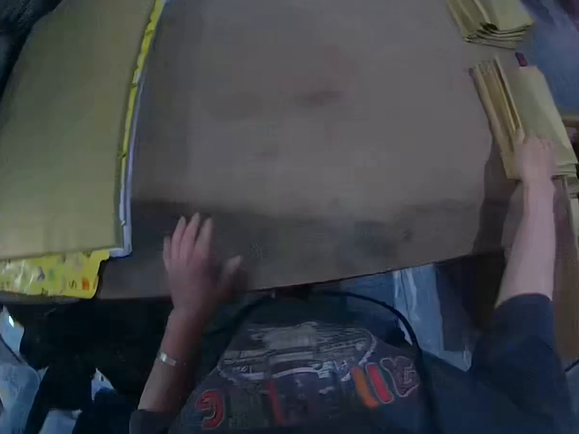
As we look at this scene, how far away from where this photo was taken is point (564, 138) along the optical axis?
382 millimetres

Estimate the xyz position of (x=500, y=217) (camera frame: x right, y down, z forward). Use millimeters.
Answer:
(380, 2, 432)

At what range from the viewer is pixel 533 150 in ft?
1.151

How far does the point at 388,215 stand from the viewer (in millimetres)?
451

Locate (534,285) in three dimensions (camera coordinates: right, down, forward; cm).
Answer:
(31.8, 9.5, 27.9)

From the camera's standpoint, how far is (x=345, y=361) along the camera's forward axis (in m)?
0.230

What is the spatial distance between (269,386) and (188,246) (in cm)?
24.1

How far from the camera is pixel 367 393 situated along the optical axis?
196 mm

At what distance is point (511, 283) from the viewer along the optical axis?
307mm

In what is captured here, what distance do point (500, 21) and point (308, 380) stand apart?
78.9cm

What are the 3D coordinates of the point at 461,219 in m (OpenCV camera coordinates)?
(0.291, 0.005, 0.440)

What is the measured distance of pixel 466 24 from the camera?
0.478 m

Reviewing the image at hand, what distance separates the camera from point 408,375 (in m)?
0.204

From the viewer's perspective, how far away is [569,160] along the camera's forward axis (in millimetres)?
365
